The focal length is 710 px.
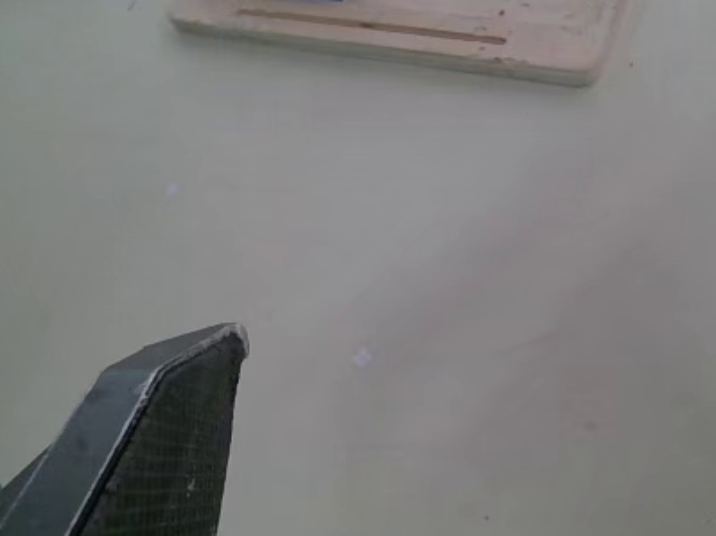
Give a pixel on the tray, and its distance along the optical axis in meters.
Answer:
(551, 18), 0.241 meters

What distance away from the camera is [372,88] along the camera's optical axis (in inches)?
10.04

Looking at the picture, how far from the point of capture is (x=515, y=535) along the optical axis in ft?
0.507

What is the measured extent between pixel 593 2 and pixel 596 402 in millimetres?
144

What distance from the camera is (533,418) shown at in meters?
0.174

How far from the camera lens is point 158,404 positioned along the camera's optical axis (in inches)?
2.92

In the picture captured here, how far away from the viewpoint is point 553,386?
0.177 meters

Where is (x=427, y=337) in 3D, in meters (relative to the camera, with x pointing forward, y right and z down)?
(0.200, 0.020, 0.020)

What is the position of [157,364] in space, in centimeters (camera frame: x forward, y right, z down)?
(8.0, -2.2, 1.1)

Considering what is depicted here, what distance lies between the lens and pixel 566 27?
0.237 metres

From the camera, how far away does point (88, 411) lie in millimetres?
72

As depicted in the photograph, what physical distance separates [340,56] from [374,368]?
126 millimetres

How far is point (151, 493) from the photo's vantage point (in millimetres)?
70

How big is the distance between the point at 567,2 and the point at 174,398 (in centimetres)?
21.6
